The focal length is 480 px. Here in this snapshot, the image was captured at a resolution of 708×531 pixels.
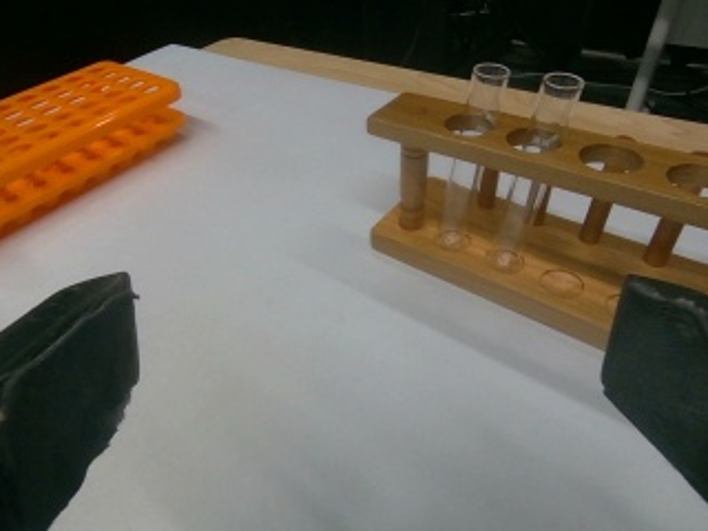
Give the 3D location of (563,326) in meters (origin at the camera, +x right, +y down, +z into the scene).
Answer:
(0.099, 0.029, 0.236)

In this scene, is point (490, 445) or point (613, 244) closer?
point (490, 445)

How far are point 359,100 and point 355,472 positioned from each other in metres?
0.342

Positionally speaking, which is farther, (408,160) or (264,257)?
(264,257)

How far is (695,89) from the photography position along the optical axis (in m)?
1.685

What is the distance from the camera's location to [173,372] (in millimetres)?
233

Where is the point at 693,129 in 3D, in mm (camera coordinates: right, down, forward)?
(273, -110, 405)

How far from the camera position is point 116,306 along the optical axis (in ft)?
0.242

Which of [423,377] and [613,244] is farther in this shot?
[613,244]

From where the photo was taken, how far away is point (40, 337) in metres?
0.061

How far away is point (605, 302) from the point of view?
0.761 ft

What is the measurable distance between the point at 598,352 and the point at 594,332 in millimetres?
10

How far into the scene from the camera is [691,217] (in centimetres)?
17.4

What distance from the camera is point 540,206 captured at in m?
0.267

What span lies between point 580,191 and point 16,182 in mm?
362

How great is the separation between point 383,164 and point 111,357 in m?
0.307

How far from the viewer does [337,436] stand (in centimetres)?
20.5
